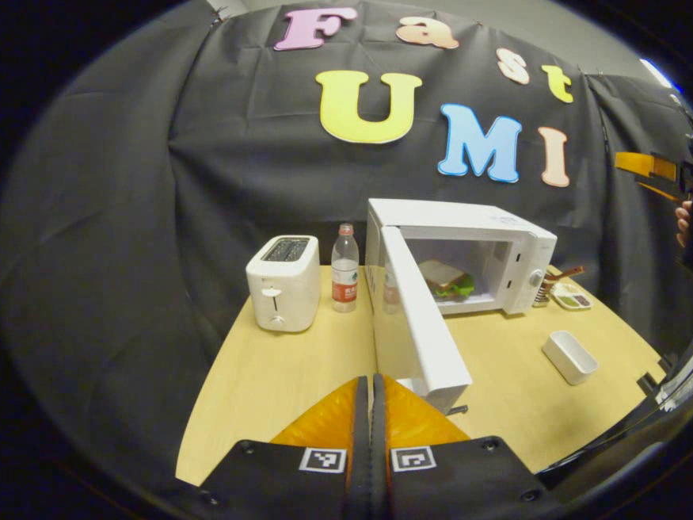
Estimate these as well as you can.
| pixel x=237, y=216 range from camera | 77.3cm |
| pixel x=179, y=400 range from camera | 62.4cm |
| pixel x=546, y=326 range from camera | 52.7cm |
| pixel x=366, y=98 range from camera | 66.2cm |
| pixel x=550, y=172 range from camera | 74.9cm |
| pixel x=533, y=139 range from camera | 70.0cm |
